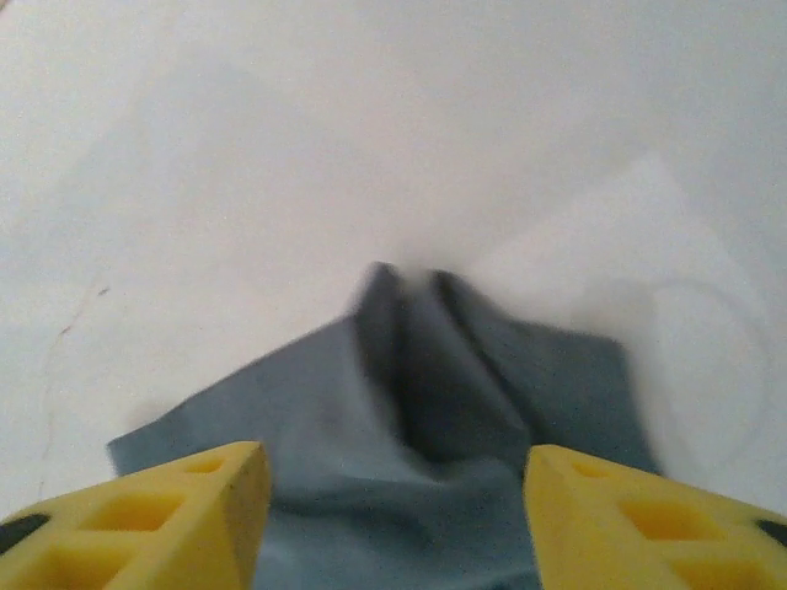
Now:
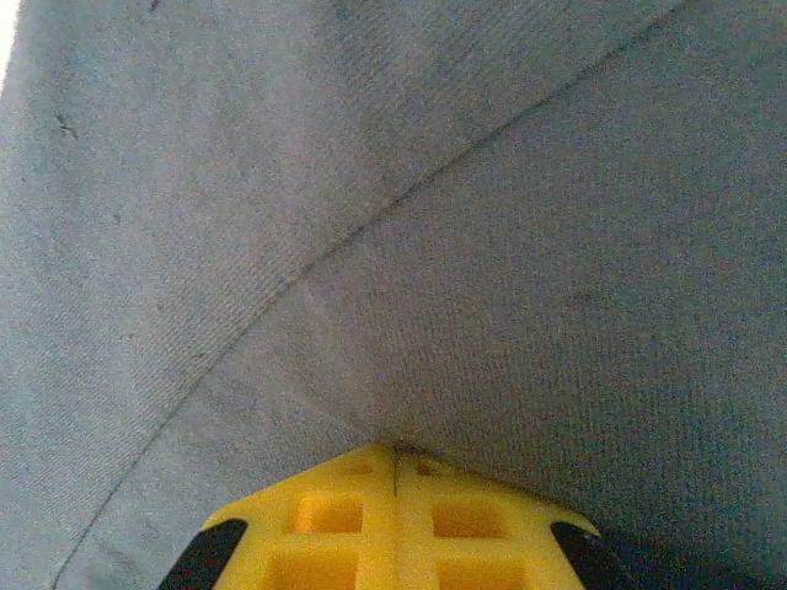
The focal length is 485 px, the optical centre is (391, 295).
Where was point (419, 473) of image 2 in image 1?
on the gripper
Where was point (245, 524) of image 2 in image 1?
on the gripper
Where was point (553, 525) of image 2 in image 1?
on the gripper
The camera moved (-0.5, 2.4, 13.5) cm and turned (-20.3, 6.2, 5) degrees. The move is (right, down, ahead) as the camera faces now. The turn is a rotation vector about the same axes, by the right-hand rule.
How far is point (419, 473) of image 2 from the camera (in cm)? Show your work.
Same point in image 1: it moves with the camera, so can't triangulate
Estimated depth ≈ 7.8 cm
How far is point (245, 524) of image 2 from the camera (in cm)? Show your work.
Same point in image 1: it moves with the camera, so can't triangulate
Estimated depth ≈ 6.3 cm
